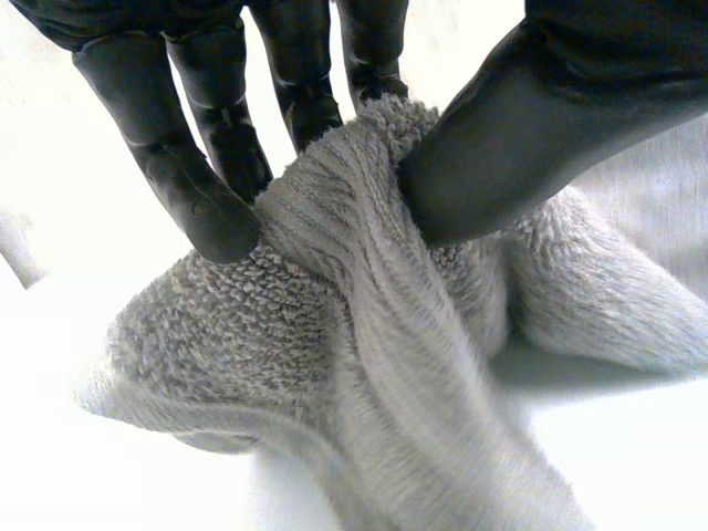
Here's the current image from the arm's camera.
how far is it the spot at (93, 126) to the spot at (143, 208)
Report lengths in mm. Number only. 119
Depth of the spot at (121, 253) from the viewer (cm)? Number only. 62.0
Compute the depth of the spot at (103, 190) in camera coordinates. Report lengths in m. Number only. 0.587
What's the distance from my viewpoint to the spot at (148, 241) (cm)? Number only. 62.6
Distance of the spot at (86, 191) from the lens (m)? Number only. 0.582
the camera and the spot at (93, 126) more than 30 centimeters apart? Yes.
